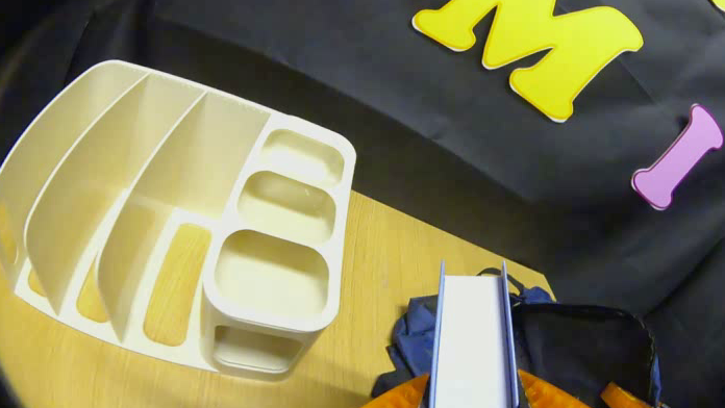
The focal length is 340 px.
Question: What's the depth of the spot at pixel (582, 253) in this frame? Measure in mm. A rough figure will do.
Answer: Around 638 mm

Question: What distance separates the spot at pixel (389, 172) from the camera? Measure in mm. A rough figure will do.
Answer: Around 620 mm

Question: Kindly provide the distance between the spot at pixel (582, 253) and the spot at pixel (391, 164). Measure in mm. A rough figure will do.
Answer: Around 506 mm

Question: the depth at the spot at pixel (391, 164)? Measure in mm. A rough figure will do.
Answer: Around 608 mm

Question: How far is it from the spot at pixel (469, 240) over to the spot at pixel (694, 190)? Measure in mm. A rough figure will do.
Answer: Around 567 mm

